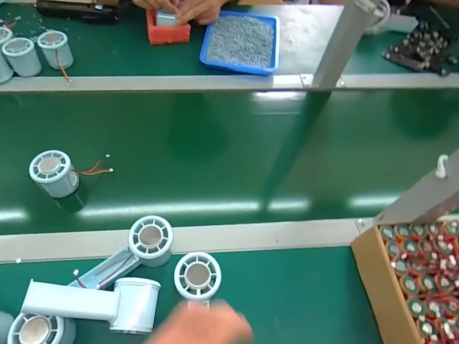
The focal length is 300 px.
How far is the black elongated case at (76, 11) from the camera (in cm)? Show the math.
Endpoints: (36, 8), (117, 15)
Physical span ≈ 20.2 cm
Span in the image = sqrt((117 - 36)^2 + (15 - 8)^2) = 81 px
Distance = focal length * physical span / span in the image = 300 * 20.2 / 81 = 74.8 cm
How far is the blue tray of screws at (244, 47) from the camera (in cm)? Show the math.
Endpoints: (202, 43), (279, 43)
Physical span ≈ 18.4 cm
Span in the image = 279 - 202 = 77 px
Distance = focal length * physical span / span in the image = 300 * 18.4 / 77 = 71.7 cm
